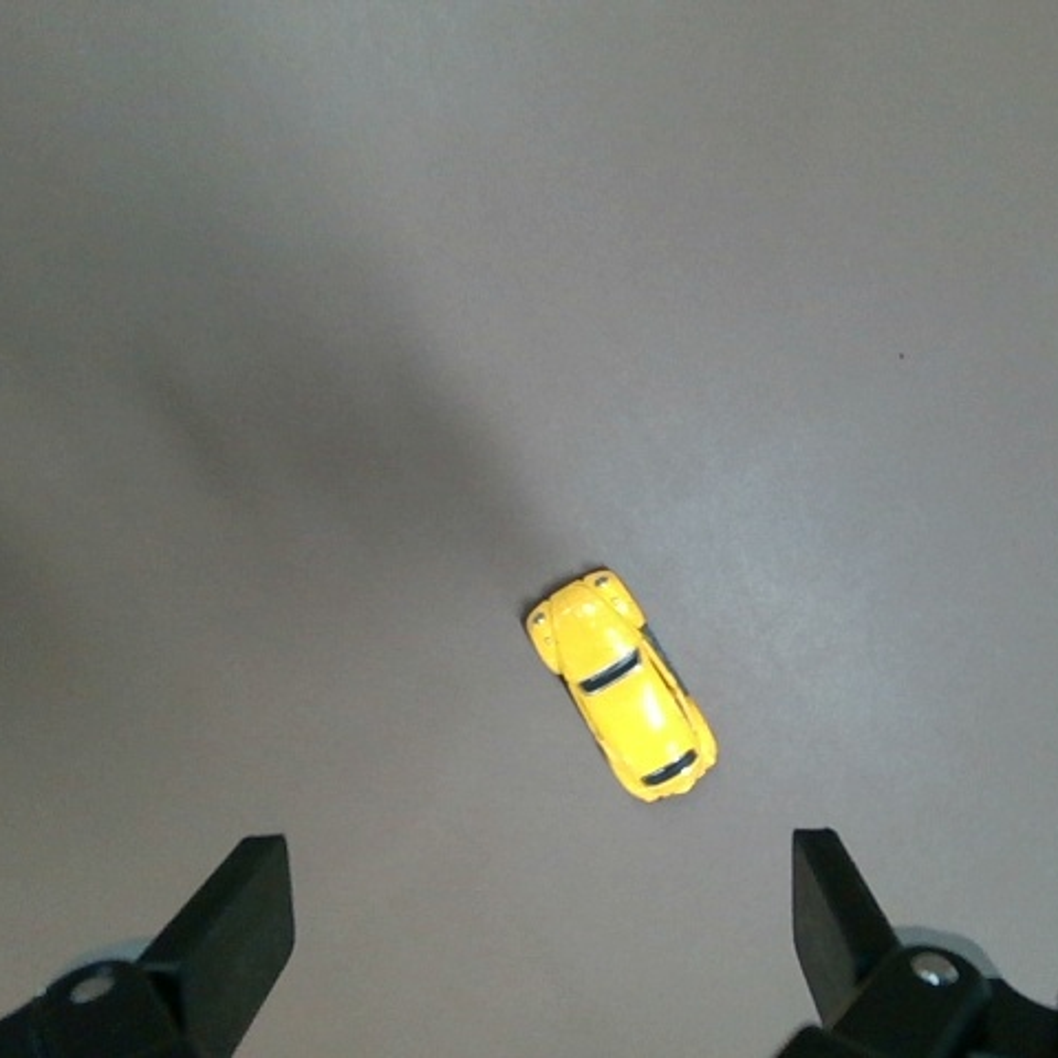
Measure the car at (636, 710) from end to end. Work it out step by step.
Actual size: about 10.3 cm
Endpoints: (562, 586), (684, 790)
Size in the image = sqrt((684 - 562)^2 + (790 - 586)^2) = 238 px
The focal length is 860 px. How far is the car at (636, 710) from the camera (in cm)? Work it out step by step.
Distance from the camera = focal length * actual size / size in the image = 860 * 10.3 / 238 = 37.2 cm
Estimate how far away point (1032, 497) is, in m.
0.38
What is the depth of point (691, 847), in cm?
38.9
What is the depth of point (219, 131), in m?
0.35
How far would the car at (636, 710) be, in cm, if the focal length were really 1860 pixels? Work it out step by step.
Distance from the camera = focal length * actual size / size in the image = 1860 * 10.3 / 238 = 80.5 cm
